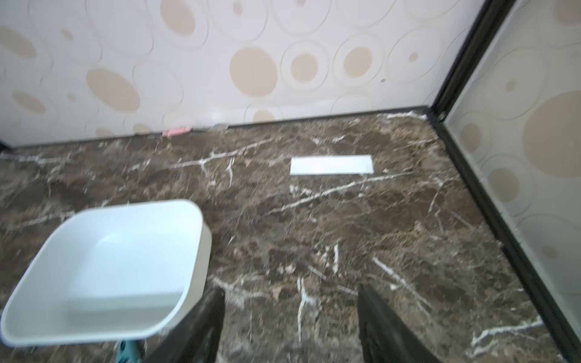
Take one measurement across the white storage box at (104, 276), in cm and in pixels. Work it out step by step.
True size: about 18.5 cm
Endpoints: (100, 208), (109, 340)
Size in pixels = sqrt((109 - 100)^2 + (340 - 208)^2) = 132 px
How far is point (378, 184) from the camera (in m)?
0.365
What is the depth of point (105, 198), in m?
0.413
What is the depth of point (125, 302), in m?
0.298
